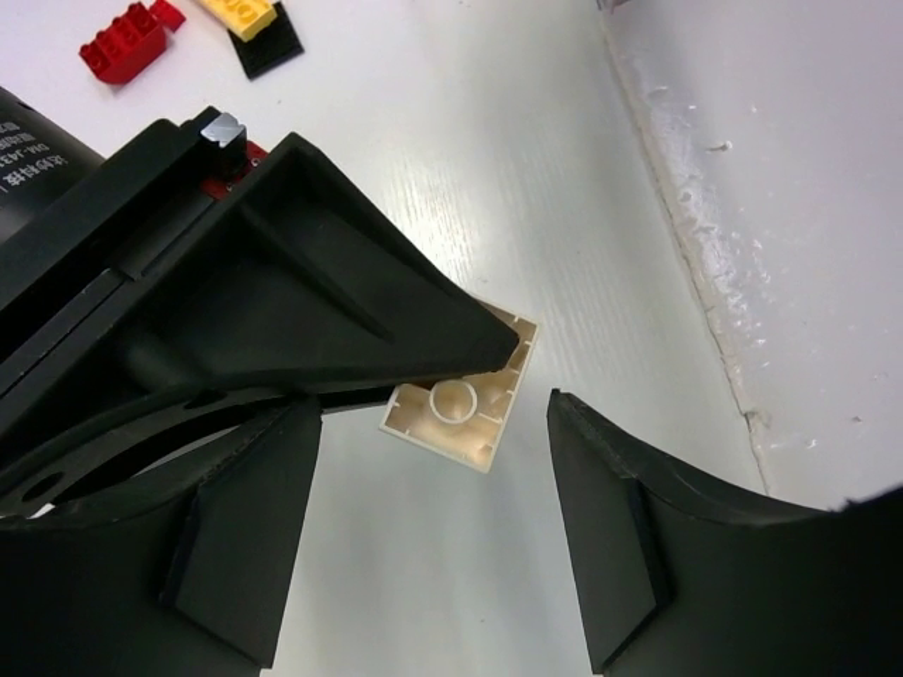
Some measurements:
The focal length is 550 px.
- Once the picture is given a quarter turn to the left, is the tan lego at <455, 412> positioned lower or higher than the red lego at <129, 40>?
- Higher
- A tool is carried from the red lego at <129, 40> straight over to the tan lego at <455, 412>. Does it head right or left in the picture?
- Right
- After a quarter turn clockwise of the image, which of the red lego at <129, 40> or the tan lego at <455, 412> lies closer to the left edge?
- The tan lego
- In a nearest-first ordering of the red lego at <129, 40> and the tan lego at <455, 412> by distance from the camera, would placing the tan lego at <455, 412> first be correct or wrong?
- Correct
